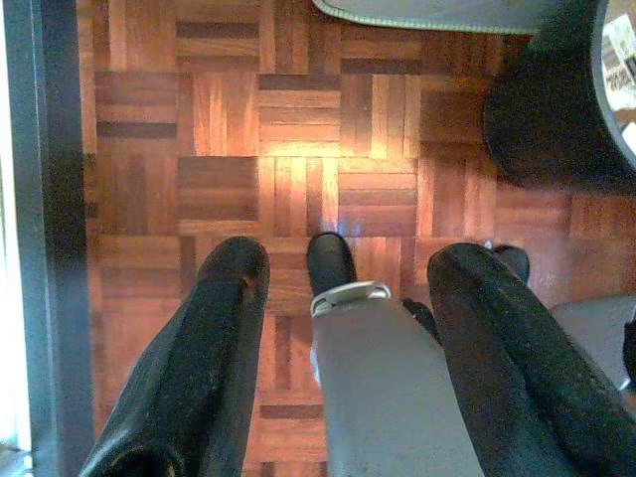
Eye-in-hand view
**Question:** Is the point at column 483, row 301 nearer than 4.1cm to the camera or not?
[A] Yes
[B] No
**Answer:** [B]

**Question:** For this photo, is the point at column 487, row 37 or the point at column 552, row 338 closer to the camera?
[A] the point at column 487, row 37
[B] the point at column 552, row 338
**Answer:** [B]

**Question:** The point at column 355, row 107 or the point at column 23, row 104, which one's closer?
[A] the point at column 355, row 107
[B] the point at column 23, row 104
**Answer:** [B]

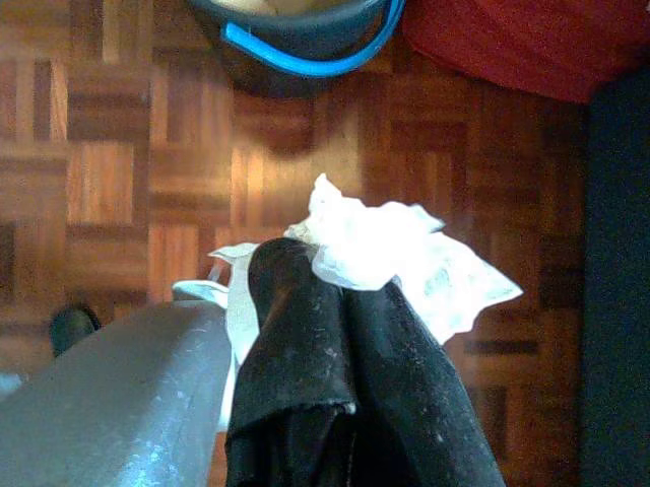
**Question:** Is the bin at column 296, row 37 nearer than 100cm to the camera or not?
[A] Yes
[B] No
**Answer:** [A]

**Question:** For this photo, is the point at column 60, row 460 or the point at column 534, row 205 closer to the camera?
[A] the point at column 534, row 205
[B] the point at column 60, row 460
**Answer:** [B]

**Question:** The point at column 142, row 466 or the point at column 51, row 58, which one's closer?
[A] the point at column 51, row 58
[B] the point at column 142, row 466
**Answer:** [B]

